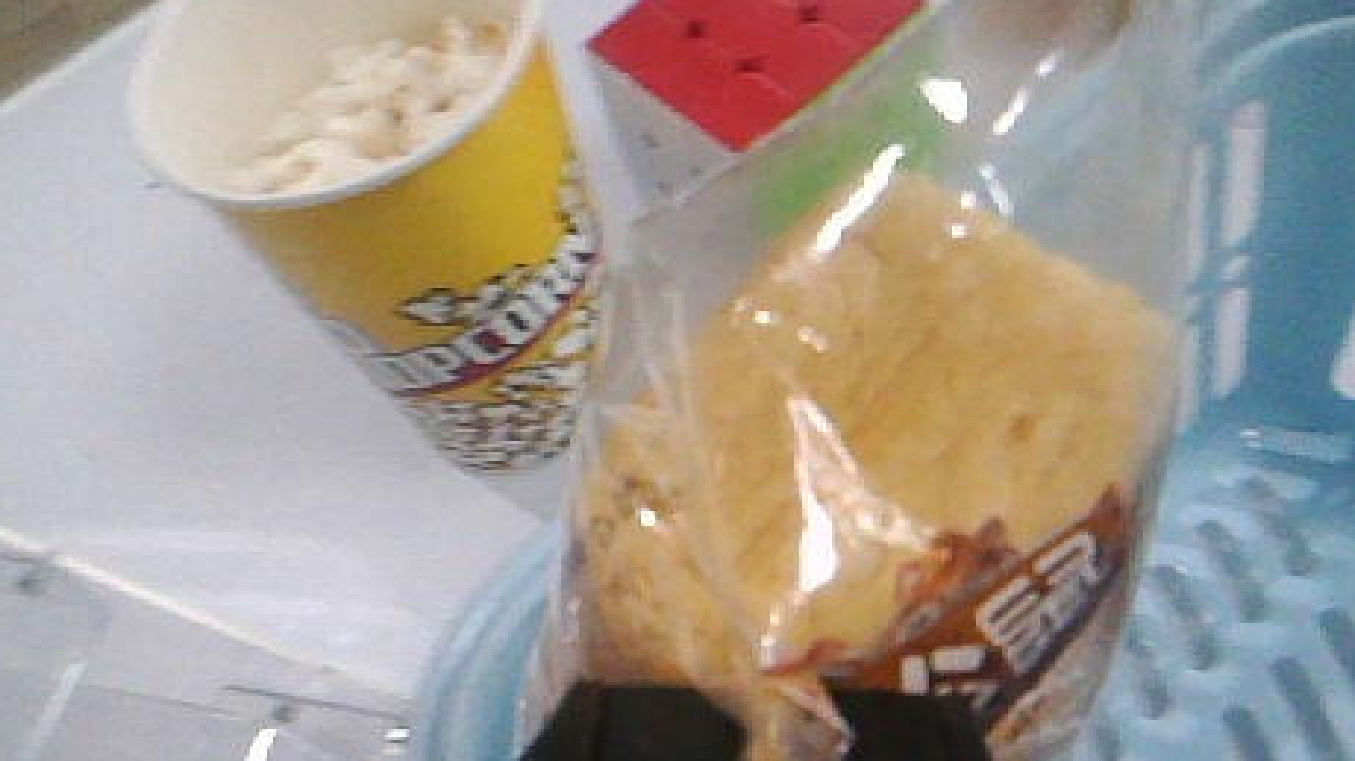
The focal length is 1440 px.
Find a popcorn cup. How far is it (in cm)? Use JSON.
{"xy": [448, 265], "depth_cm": 41.7}
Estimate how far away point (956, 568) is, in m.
0.130
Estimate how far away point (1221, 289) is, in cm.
42.9
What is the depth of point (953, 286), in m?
0.146
